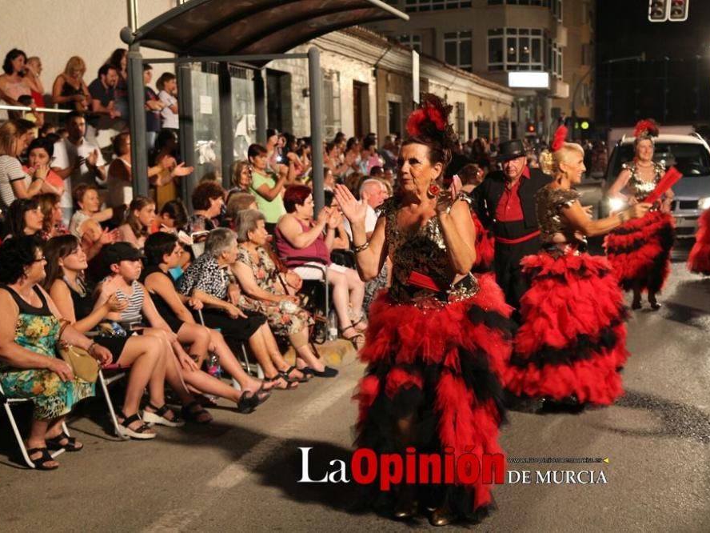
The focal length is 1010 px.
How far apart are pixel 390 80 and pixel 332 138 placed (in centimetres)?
649

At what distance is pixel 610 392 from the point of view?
7.30m

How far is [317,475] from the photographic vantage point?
586 centimetres

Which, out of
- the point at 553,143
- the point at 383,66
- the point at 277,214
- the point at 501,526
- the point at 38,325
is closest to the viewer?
the point at 501,526

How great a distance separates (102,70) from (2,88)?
182 cm

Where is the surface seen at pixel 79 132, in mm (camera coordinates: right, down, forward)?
(-2884, -1402, 10531)

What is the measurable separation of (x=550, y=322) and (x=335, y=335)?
305cm

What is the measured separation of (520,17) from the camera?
6284 cm

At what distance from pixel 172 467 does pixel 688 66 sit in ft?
188

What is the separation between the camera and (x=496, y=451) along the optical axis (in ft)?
16.7

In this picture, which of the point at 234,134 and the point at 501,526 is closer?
the point at 501,526

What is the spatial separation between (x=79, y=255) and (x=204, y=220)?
9.48ft

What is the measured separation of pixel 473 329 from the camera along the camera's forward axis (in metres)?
5.06

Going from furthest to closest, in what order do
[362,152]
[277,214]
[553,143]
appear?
[362,152] > [277,214] > [553,143]

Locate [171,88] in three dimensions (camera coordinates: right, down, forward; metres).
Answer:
(-2.37, -2.30, 12.99)

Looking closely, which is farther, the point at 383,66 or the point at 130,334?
the point at 383,66

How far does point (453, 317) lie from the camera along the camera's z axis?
5073 millimetres

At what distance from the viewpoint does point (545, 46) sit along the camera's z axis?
6463 centimetres

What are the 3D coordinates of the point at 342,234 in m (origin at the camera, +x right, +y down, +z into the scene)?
(-0.13, -0.34, 10.87)

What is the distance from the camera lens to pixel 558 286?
7.29 meters

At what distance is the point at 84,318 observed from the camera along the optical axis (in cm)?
718

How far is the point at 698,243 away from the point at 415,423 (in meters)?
9.65

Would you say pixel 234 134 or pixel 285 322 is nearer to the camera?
pixel 285 322
